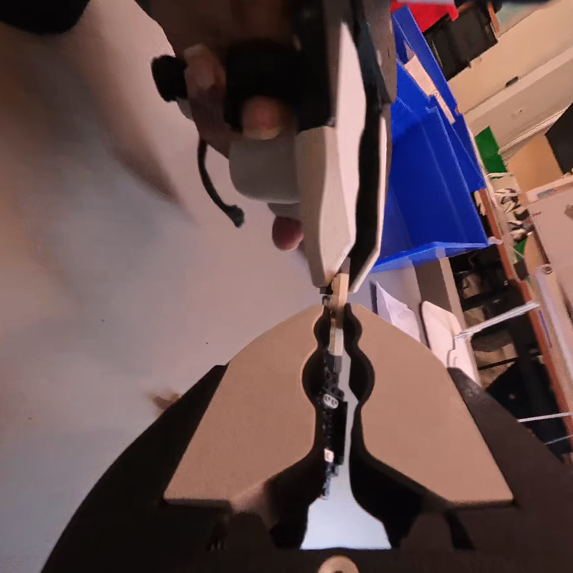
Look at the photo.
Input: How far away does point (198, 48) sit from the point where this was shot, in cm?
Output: 16.8 centimeters
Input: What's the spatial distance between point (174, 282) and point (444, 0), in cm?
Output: 19.3 centimeters
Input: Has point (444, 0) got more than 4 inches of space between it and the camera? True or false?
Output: true
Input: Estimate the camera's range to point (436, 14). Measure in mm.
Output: 706 millimeters
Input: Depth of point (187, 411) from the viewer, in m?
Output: 0.083 meters
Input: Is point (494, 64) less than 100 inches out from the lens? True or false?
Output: false
